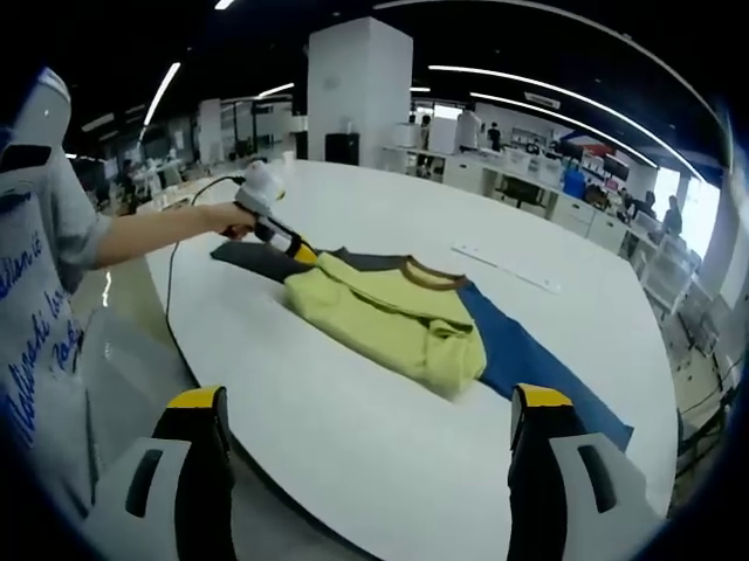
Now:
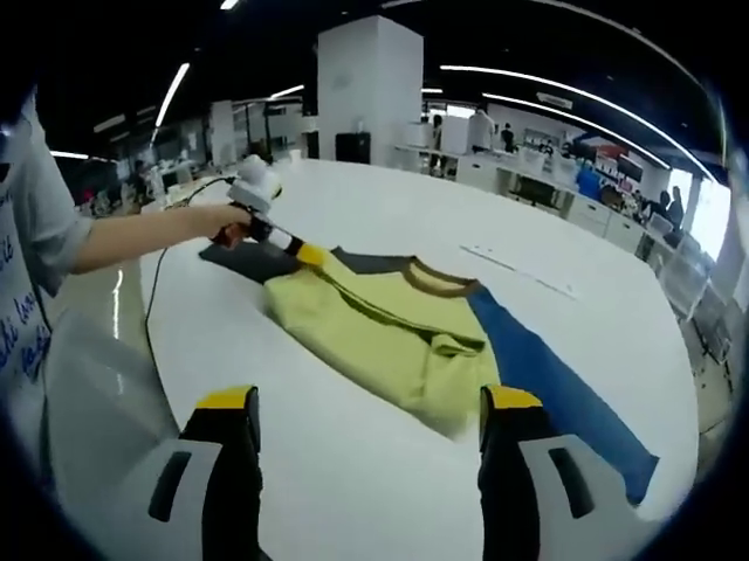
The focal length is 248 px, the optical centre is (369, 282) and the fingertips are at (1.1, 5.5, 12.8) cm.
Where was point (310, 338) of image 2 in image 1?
[328, 325]
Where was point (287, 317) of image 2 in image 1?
[306, 309]
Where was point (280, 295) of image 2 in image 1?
[299, 291]
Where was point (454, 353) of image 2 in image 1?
[448, 334]
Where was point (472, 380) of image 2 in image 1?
[463, 355]
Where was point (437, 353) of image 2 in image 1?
[434, 335]
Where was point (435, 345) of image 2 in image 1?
[433, 328]
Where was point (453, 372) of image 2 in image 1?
[448, 349]
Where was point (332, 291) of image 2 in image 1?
[343, 287]
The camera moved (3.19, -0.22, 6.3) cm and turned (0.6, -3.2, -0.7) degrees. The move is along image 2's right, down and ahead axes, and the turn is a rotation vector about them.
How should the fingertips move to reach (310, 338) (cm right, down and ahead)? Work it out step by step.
In image 1: (328, 325)
Lens distortion: small
Corrected for the turn = (328, 325) rotated by (-0.6, 3.2, 0.7) degrees = (342, 327)
Shift in x = 342 - 310 = 32 px
Pixels from centre = 342 - 369 = -27 px
Depth = (focal length * move right - pixels from centre * move ahead) / shift = (248 * 3.19 - (-27) * 6.3) / 32 = (791.12 - (-170.1)) / 32 = 961.22 / 32 = 30.0 cm
Right of the camera ~ -7.4 cm
Down from the camera ~ 7.1 cm
From the fingertips = (right, down, depth) - fingertips = (-7.4, 7.1, 30.0) - (1.1, 5.5, 12.8) = (-8.5, 1.6, 17.2) cm
Between the fingers? no
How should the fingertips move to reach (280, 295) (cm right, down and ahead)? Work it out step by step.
In image 1: (299, 291)
Lens distortion: small
Corrected for the turn = (299, 291) rotated by (-0.6, 3.2, 0.7) degrees = (314, 293)
Shift in x = 314 - 280 = 34 px
Pixels from centre = 314 - 369 = -55 px
Depth = (focal length * move right - pixels from centre * move ahead) / shift = (248 * 3.19 - (-55) * 6.3) / 34 = (791.12 - (-346.5)) / 34 = 1137.62 / 34 = 33.5 cm
Right of the camera ~ -12.6 cm
Down from the camera ~ 1.8 cm
From the fingertips = (right, down, depth) - fingertips = (-12.6, 1.8, 33.5) - (1.1, 5.5, 12.8) = (-13.7, -3.7, 20.7) cm
Between the fingers? no
